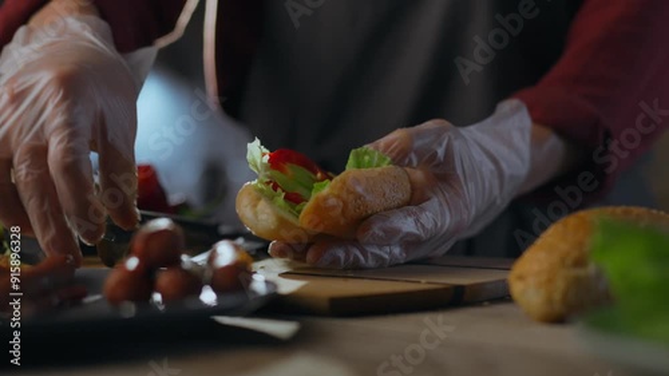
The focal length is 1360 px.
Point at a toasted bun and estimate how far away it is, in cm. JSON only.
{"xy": [328, 206], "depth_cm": 97.0}
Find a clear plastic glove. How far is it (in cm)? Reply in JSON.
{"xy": [438, 192], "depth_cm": 108.9}
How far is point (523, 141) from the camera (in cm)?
120.6
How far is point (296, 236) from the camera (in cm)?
100.5
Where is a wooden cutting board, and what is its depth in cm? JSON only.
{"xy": [387, 285], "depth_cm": 86.7}
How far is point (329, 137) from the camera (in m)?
1.411
